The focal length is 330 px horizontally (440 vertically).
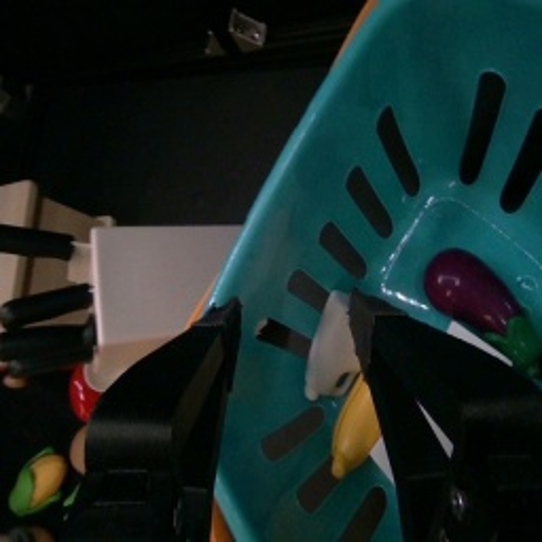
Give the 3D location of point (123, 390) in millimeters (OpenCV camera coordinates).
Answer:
(-35, 21, 80)

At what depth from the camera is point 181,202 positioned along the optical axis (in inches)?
17.90

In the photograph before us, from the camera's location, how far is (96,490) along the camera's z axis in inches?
2.74

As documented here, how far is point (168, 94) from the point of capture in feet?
1.663

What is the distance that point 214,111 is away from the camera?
0.450m

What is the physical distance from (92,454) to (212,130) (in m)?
0.415

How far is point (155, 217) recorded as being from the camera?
1.566 feet

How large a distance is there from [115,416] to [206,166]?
39.4 centimetres

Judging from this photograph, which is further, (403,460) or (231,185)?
(231,185)

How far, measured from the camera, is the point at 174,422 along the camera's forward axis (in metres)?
0.072

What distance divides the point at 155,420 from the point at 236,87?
419mm

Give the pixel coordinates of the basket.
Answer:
(403, 233)

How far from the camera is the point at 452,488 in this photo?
75 millimetres

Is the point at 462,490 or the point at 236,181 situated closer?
the point at 462,490

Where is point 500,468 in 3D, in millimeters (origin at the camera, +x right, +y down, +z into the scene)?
(48, 31, 69)

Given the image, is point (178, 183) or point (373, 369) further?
point (178, 183)

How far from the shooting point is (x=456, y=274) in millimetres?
263

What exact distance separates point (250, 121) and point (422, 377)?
0.373 metres
